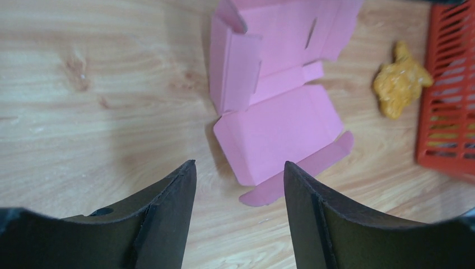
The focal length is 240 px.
For the box at (280, 123), what's the left/right correction for the gripper? [inches] Roughly is fine.
Answer: 2 inches to the right.
